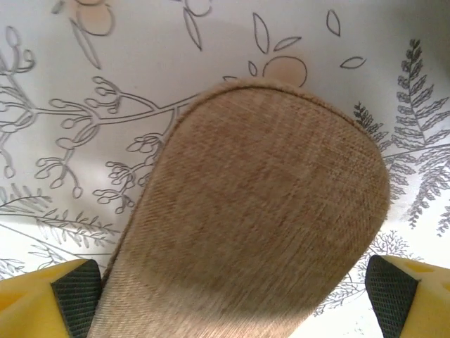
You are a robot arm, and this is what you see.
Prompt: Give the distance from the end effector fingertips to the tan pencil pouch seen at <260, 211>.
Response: 3.4 centimeters

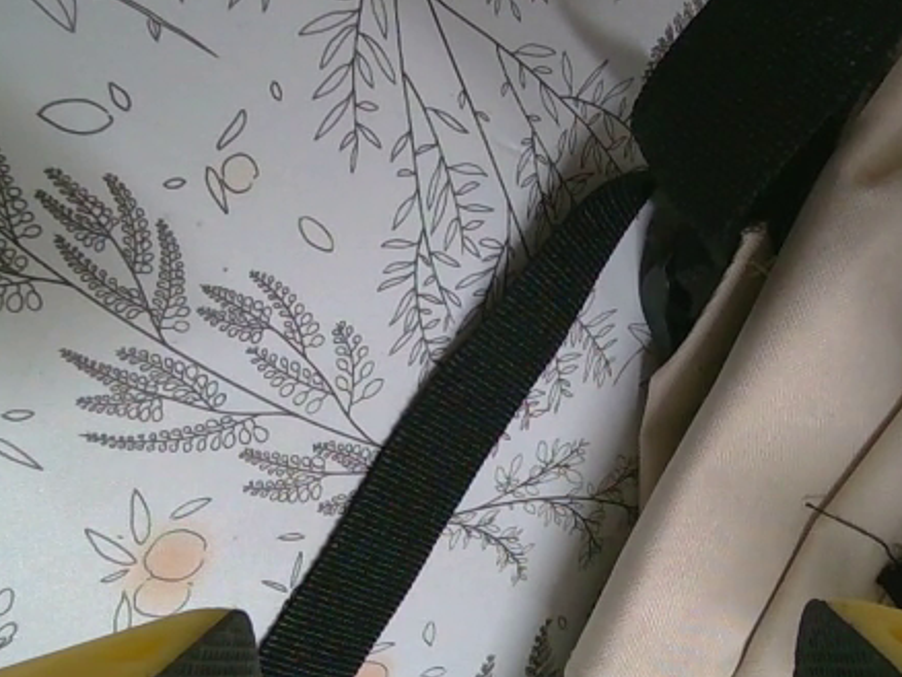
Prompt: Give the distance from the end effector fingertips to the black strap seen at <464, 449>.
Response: 7.8 centimeters

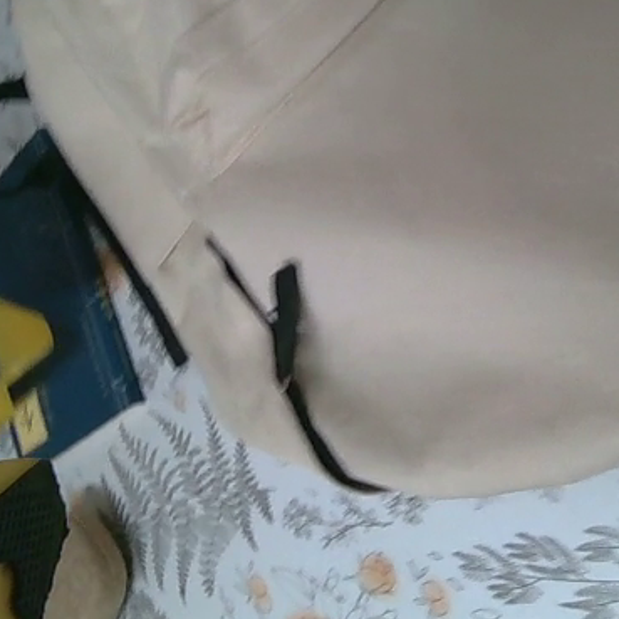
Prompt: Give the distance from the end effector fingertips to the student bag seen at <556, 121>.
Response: 12.1 centimeters

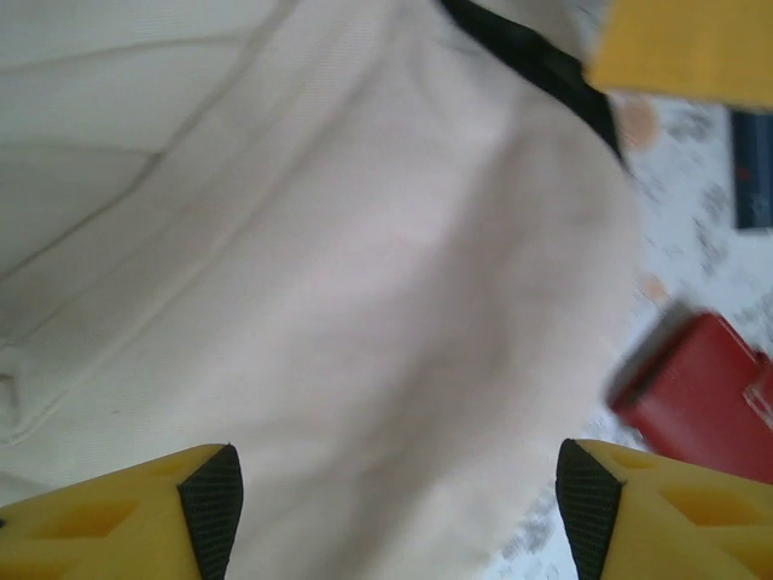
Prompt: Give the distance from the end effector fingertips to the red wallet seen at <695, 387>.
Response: 20.9 centimeters

